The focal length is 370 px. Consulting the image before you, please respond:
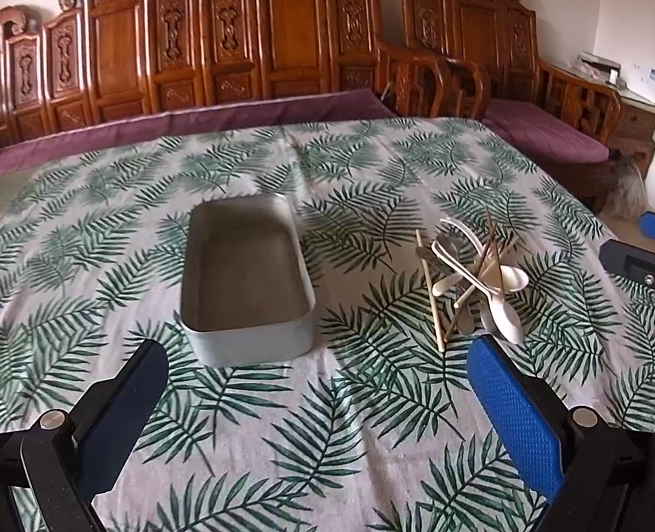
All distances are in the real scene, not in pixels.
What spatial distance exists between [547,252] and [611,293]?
0.114 metres

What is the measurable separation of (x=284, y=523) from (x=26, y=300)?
0.409 metres

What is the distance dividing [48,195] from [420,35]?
1412 millimetres

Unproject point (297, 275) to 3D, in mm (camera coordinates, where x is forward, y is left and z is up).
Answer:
(415, 34, -11)

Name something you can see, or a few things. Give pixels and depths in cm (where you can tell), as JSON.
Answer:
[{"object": "grey rectangular metal tray", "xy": [197, 290]}, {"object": "table", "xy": [318, 458], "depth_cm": 26.4}]

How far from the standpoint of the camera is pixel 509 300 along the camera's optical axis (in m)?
0.391

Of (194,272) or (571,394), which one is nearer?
(571,394)

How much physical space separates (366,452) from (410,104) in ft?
3.494

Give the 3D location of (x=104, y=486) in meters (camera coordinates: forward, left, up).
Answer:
(0.067, 0.053, -0.055)

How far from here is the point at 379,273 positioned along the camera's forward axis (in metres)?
0.424

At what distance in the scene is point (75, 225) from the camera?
485mm

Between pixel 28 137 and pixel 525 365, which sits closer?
pixel 525 365

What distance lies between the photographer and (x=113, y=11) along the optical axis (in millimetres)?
989

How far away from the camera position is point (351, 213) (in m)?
0.512

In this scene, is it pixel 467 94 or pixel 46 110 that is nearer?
pixel 467 94

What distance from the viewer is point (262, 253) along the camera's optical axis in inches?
17.35

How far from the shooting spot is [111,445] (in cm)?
7.4

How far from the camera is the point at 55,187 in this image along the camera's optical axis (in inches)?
22.79
